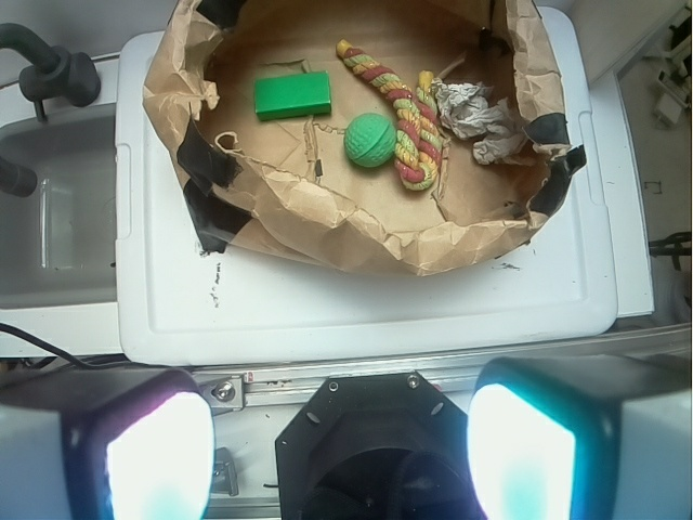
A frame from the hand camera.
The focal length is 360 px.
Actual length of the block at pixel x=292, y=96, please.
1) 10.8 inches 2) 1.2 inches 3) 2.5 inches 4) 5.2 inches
3
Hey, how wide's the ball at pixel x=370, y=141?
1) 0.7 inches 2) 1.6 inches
2
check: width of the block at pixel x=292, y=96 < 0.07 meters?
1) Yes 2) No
1
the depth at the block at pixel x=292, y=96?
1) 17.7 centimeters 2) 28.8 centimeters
2
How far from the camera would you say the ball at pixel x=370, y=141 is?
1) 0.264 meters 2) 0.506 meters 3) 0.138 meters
1
